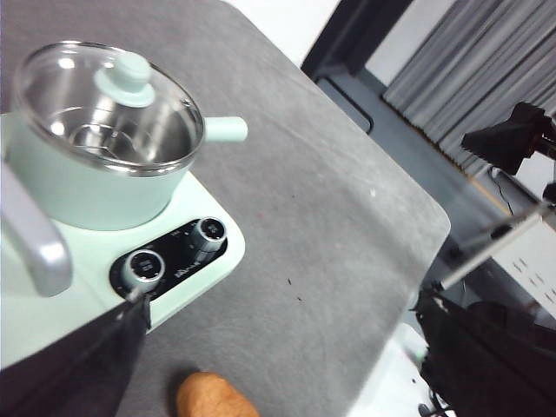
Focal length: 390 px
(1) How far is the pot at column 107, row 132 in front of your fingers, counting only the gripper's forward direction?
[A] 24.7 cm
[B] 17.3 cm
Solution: A
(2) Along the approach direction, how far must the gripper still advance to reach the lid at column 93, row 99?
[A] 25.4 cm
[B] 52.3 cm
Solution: A
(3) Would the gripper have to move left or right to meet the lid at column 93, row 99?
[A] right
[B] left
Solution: B
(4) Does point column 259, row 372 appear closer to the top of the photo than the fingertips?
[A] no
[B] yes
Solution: A
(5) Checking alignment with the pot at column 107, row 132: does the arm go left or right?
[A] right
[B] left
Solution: B
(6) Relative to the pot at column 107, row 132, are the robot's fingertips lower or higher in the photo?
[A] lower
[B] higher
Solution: A
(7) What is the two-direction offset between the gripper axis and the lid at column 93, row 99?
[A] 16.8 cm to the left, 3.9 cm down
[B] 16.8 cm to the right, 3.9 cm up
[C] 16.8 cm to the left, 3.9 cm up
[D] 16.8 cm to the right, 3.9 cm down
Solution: C
